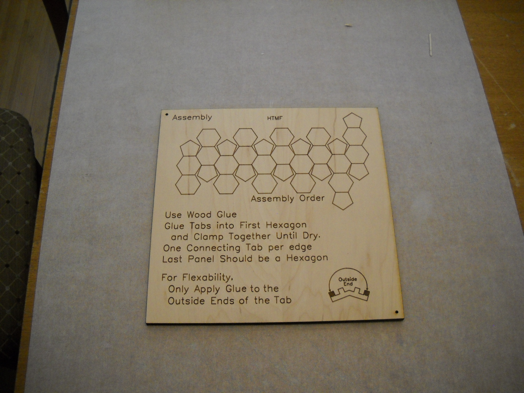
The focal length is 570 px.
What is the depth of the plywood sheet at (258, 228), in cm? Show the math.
Opposite edges: (152, 218), (392, 218)
Physical size ≈ 22.7 cm
Size in the image = 392 − 152 = 240 px
Depth = focal length × physical size / size in the image = 570 × 22.7 / 240 = 53.9 cm
